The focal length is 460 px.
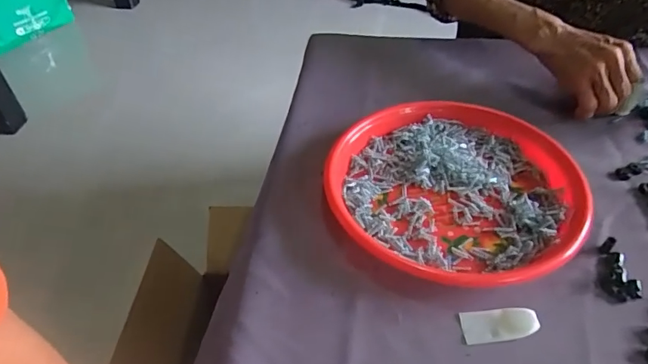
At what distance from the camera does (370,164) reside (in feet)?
1.577

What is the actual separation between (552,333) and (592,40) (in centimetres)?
33.2

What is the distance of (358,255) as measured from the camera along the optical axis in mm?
404

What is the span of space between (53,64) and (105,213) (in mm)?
881

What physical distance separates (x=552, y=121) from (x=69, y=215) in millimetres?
1271

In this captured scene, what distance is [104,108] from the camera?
1.930 metres

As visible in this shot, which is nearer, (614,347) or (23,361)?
(23,361)

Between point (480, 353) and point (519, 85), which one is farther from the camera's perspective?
point (519, 85)

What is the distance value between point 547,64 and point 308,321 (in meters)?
0.408

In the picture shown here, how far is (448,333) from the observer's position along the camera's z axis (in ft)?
1.155

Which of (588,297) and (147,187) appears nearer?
(588,297)

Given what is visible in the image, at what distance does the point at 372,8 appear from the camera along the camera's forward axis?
1.874 meters

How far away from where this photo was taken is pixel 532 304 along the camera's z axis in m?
0.361

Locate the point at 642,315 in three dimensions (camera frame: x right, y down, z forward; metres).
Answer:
(0.247, 0.104, 0.355)

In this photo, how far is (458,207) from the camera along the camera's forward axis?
43.4cm

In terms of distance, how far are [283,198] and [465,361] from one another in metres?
0.221

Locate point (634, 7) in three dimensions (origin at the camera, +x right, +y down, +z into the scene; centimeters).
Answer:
(42.3, -23.7, 62.3)

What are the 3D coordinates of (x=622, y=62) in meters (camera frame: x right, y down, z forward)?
(0.316, -0.126, 0.485)

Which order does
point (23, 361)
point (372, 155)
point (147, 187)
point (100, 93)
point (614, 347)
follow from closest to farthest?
1. point (23, 361)
2. point (614, 347)
3. point (372, 155)
4. point (147, 187)
5. point (100, 93)

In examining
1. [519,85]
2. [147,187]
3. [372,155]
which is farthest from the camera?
[147,187]

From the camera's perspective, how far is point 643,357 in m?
0.332

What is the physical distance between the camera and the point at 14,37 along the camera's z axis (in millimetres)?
1682

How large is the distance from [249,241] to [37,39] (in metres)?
1.738
